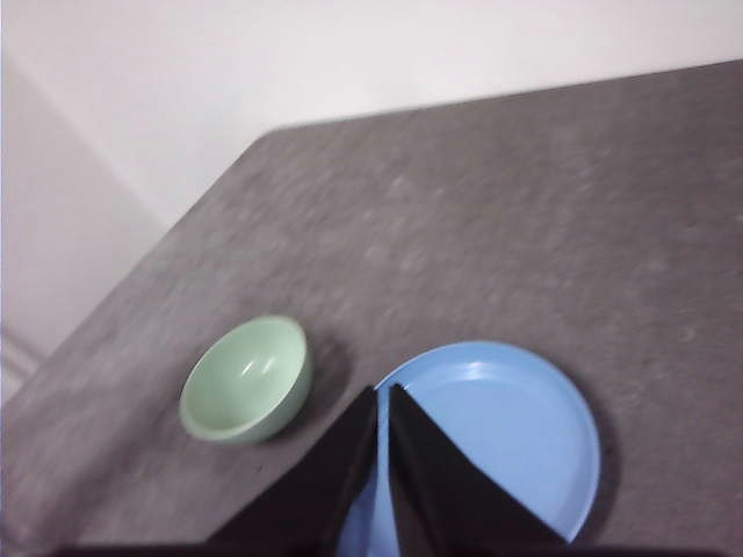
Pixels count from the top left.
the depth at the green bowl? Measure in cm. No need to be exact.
56

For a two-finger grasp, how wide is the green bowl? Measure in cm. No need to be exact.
13

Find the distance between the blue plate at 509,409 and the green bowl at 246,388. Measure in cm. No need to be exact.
28

